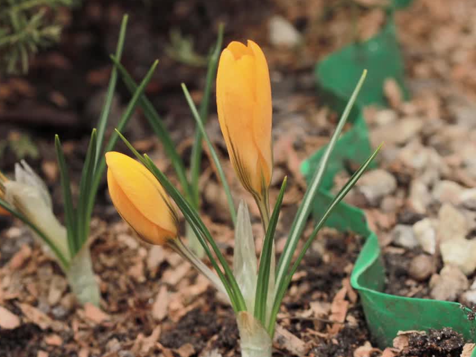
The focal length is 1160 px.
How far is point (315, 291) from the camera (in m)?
0.327
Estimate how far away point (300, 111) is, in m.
0.421
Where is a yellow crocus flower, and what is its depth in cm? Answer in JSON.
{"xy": [246, 113], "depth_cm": 27.1}
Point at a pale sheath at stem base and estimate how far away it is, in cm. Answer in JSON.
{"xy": [54, 230], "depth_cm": 32.1}
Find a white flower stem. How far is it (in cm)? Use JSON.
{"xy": [255, 345], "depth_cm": 29.3}
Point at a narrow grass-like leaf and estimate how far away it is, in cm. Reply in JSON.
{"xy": [309, 203], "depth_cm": 28.6}
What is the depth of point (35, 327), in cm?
33.2
